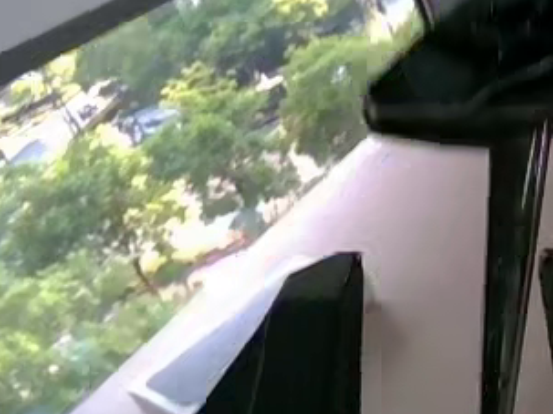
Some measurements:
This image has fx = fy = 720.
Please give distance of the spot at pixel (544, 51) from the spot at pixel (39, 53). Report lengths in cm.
Approximately 56.3 cm.
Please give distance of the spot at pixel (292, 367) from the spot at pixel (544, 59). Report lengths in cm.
Approximately 7.2 cm.
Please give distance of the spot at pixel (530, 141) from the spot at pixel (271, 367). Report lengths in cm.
Approximately 6.4 cm.
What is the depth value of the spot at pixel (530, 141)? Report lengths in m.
Approximately 0.111 m.
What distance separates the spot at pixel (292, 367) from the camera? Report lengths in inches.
Approximately 2.8 in.
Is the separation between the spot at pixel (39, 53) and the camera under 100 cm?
Yep.
